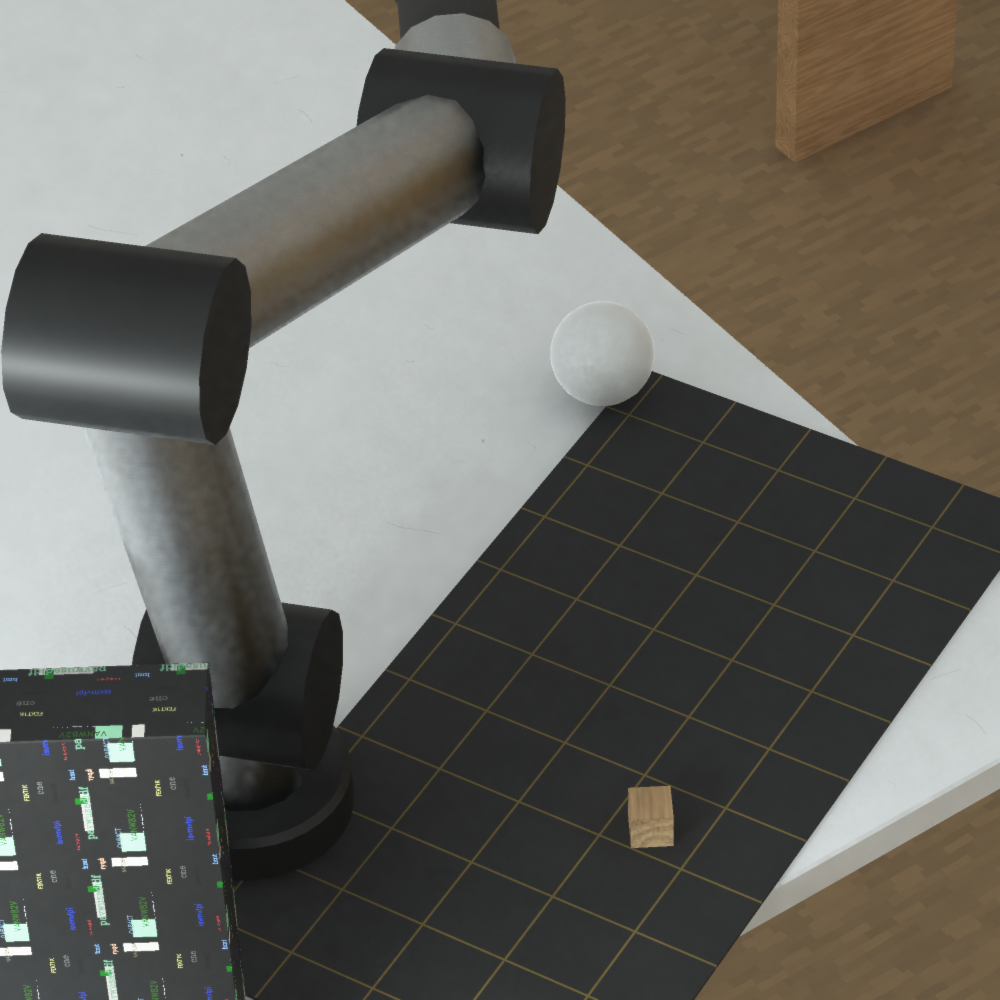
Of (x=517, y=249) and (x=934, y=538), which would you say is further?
(x=517, y=249)

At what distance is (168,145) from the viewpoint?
292.4 cm

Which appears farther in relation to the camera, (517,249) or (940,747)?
(517,249)

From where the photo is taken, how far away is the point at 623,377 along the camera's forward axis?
2.67 m

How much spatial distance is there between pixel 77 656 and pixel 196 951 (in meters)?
0.40

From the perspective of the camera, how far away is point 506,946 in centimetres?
238.3

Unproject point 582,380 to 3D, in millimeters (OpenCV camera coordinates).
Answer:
(52, -76, 2673)

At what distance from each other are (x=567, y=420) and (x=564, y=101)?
0.37 m

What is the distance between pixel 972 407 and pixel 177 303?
2.11m

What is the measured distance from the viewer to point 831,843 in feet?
7.99

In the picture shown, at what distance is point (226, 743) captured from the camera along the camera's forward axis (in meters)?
2.36

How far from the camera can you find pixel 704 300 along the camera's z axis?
164.55 inches

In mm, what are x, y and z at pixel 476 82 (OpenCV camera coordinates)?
(-13, -230, 2325)

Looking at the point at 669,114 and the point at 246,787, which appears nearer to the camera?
the point at 246,787

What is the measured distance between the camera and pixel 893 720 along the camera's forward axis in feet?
8.22

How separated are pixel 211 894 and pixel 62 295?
0.34 m

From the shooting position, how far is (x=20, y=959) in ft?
7.24
